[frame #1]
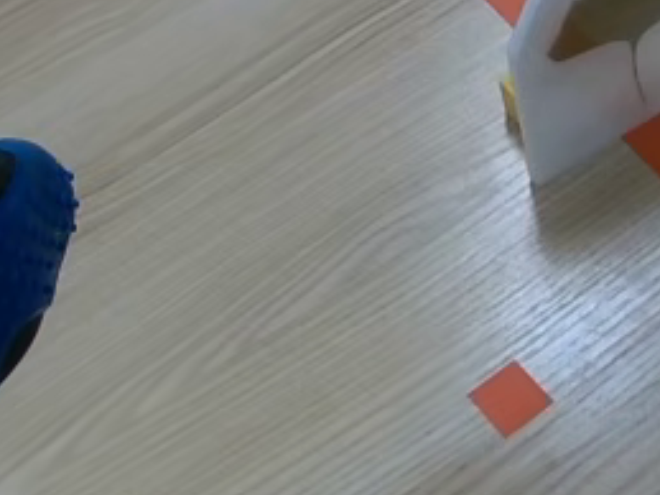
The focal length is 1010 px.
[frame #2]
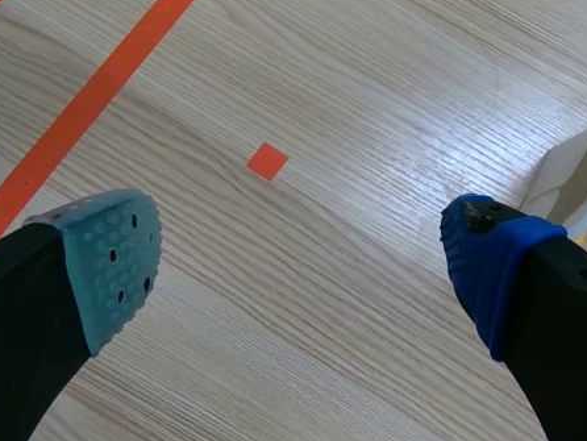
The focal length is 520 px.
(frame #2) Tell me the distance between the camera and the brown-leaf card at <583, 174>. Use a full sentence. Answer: The brown-leaf card at <583, 174> sits 25.9 centimetres from the camera.
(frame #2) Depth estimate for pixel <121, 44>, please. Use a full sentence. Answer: From where the picture was taken, pixel <121, 44> is about 35.3 centimetres away.
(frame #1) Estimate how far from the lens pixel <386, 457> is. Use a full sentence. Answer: Pixel <386, 457> has a depth from the camera of 33.2 centimetres.
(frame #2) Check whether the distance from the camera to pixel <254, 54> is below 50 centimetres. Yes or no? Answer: yes
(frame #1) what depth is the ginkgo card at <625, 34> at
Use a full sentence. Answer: The distance from the camera to the ginkgo card at <625, 34> comes out to 31.8 centimetres.
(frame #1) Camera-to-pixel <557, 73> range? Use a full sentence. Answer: Pixel <557, 73> appears at a camera distance of 31.8 centimetres.
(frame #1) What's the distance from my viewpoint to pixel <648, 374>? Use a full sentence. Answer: The range from the camera to pixel <648, 374> is 31.9 centimetres.
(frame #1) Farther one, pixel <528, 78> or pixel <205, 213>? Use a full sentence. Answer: Looking at pixel <528, 78> and pixel <205, 213>, the one further back is pixel <205, 213>.
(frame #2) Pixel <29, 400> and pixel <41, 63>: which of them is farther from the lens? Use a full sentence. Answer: Of pixel <29, 400> and pixel <41, 63>, the camera is farther from pixel <41, 63>.
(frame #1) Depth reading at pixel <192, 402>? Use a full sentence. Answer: The z-distance from the camera to pixel <192, 402> is 36.0 centimetres.
